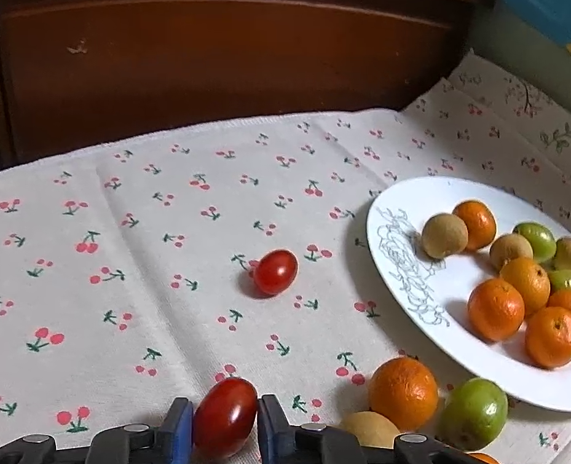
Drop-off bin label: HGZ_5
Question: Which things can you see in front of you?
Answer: Small red tomatoes, orange, green and tan fruits, a plate, a printed cloth, dark wood

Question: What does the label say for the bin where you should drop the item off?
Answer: The drop-off bin is labelled HGZ_5.

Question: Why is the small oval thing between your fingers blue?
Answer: It isn't blue; it's red.

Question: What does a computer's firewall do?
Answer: It filters network traffic to block unwanted connections.

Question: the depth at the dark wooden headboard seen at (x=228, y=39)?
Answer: 35.8 cm.

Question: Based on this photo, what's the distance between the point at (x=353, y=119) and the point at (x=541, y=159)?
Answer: 18.1 cm.

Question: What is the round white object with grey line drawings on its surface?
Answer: A plate

